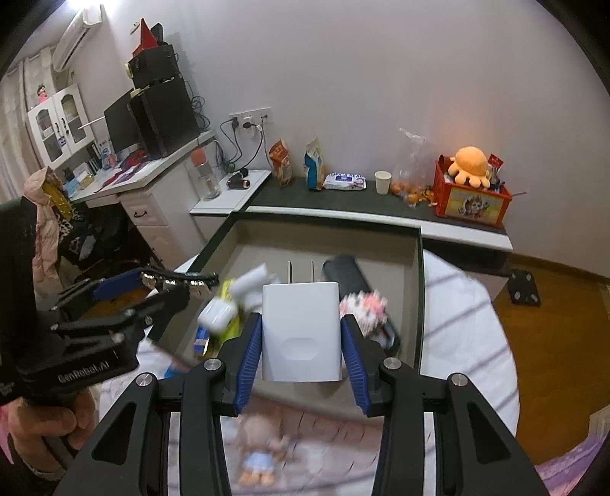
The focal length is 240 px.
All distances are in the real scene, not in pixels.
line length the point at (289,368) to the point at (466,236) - 91 cm
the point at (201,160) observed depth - 94 cm
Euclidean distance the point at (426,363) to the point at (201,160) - 110 cm
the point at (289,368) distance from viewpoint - 10 cm
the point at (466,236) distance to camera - 74 cm
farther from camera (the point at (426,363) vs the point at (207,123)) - the point at (207,123)
